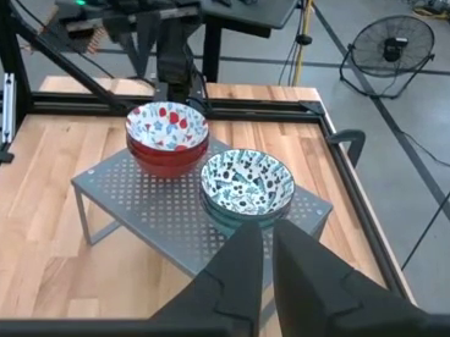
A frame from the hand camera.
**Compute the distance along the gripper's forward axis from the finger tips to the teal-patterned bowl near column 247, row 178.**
14.6 in.

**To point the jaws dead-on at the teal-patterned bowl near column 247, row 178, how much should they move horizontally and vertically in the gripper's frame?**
Right by 0.4 in / down by 5.3 in.

